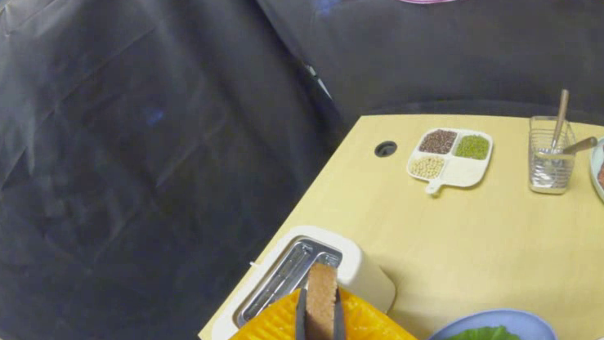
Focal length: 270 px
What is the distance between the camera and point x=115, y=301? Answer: roughly 49.6 cm
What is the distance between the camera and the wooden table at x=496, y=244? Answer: roughly 30.0 cm
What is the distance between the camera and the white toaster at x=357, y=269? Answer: roughly 23.4 cm
